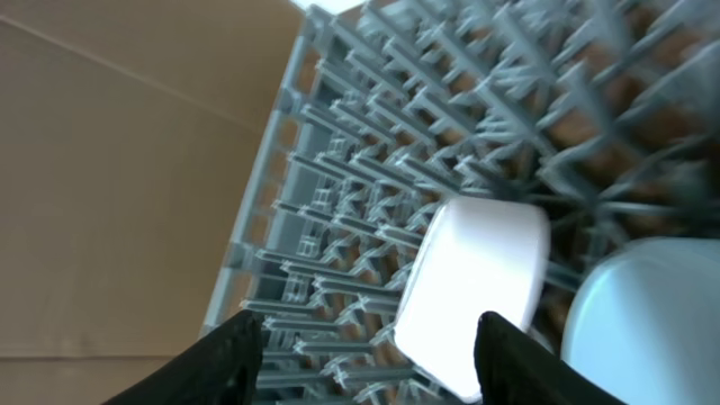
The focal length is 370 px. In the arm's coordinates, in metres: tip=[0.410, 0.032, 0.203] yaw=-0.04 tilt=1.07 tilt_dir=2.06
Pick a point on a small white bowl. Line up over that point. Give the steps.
Small white bowl: at (478, 268)
Going straight down, the gripper lands at: (571, 350)
Offset right in the picture ≈ -0.008 m
Offset up in the picture ≈ 0.036 m
Picture right, in the arm's axes = (cos(yaw), sin(yaw)) = (cos(-0.04), sin(-0.04)) = (0.999, -0.040)
Picture up, in the arm's axes = (-sin(yaw), cos(yaw)) = (0.040, 0.999)
Move = offset right * picture right + offset up * picture up = -0.008 * (0.999, -0.040) + 0.036 * (0.040, 0.999) = (-0.007, 0.036) m
New position = tip + move = (0.410, 0.032) + (-0.007, 0.036) = (0.403, 0.068) m
Length of the move = sqrt((-0.007)^2 + 0.036^2) = 0.037 m
Lined up to begin with (within 0.02 m)? 0.037 >= 0.02, so no
